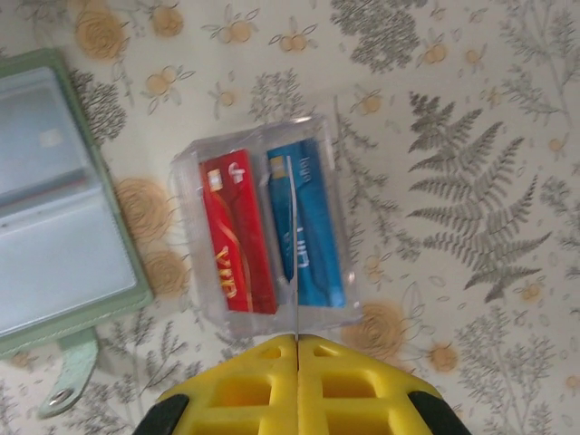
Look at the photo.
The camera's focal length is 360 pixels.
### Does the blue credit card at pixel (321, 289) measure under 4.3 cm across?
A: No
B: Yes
B

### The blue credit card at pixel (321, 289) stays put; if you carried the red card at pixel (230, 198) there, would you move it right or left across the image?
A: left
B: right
B

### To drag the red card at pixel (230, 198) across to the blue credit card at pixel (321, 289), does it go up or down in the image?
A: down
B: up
A

